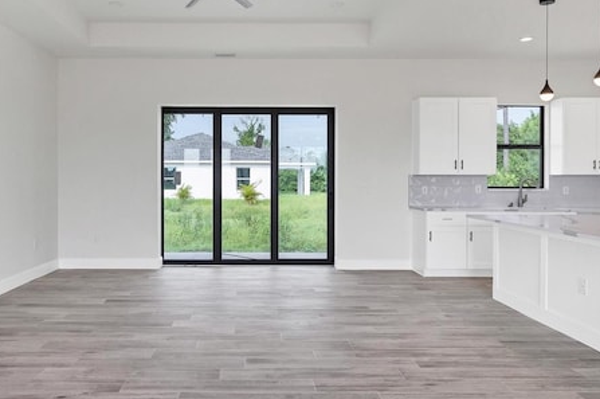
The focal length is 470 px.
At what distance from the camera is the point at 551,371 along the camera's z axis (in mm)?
3275

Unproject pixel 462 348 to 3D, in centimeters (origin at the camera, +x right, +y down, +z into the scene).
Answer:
(115, 107, 362)

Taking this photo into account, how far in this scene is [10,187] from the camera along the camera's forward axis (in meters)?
4.80

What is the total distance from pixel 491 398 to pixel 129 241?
15.7 feet

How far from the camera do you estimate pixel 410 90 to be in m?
6.49

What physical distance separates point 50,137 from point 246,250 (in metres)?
3.00

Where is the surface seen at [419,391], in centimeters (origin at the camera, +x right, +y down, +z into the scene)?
(68, 110, 288)

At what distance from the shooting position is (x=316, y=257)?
261 inches

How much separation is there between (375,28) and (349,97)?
1.12 meters

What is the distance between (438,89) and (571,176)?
84.4 inches

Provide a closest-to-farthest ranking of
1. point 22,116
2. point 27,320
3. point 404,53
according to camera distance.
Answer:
point 27,320 < point 22,116 < point 404,53

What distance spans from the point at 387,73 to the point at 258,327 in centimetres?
403

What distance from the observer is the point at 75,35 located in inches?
199

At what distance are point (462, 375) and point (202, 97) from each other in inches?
181

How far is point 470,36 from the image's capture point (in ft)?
17.9

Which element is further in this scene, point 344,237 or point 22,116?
point 344,237

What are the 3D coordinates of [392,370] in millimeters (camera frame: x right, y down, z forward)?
(579, 1085, 3166)

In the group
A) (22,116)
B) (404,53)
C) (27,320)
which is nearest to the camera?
(27,320)

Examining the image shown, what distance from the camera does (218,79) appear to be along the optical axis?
6.22 meters

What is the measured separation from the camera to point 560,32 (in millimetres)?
5386

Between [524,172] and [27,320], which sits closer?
[27,320]

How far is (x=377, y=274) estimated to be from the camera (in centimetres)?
617
